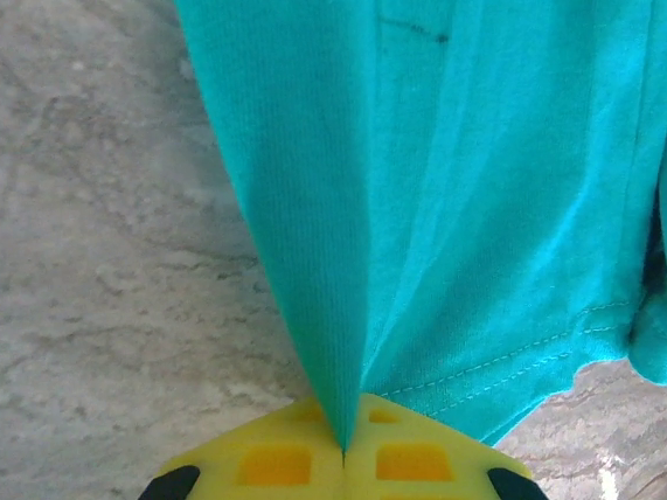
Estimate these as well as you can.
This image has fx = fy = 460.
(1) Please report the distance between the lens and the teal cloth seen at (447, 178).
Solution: 9.7 cm
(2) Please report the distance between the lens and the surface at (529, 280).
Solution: 11.5 cm
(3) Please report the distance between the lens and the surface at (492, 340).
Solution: 11.6 cm
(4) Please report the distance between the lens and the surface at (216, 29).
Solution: 6.7 cm
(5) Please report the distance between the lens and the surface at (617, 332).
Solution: 14.2 cm
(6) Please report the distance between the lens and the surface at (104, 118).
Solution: 6.7 cm
